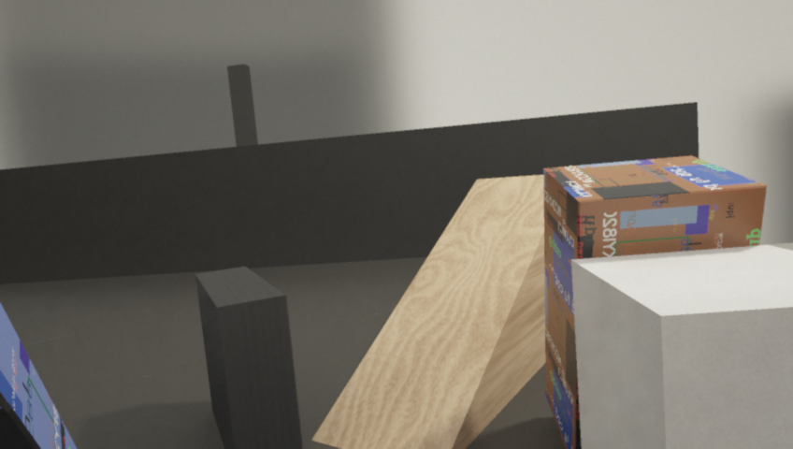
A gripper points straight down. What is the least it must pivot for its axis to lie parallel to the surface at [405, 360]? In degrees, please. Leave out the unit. 61
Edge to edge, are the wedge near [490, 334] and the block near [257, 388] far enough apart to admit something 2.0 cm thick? no
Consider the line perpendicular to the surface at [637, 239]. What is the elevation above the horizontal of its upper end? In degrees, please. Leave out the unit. 12
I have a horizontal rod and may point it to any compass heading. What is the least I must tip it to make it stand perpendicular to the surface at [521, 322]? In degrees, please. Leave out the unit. 0
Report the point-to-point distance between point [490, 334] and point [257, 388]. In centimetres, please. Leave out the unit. 10.7
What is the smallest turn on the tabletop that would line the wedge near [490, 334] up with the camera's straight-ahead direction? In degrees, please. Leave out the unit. 34
